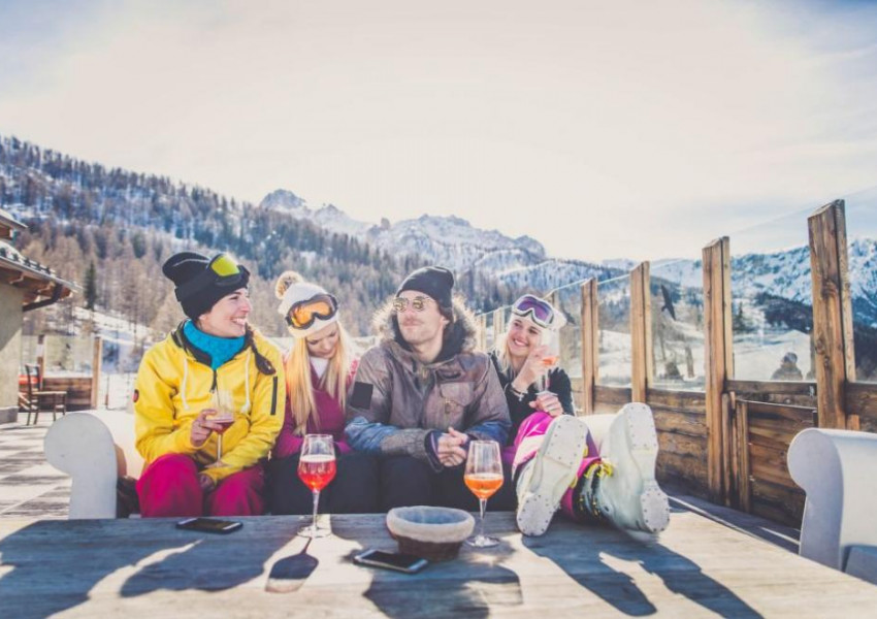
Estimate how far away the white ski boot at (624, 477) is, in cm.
165.0
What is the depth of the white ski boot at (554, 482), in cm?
166.2
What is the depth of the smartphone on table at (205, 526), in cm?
157.6
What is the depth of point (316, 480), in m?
1.606
